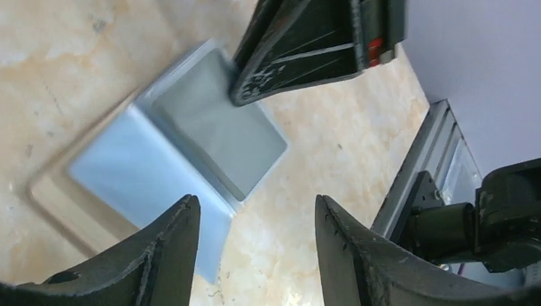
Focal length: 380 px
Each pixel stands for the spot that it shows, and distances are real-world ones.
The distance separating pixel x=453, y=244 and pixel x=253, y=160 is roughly 253 mm.
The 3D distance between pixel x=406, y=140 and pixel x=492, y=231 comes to 181 mm.
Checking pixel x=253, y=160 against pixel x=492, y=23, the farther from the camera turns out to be pixel x=492, y=23.
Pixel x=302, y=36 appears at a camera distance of 214 mm.
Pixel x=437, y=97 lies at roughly 676 mm from the camera.
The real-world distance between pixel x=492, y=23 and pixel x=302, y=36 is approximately 500 mm.
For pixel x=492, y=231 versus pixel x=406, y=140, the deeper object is pixel x=406, y=140.
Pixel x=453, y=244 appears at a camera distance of 392 mm.
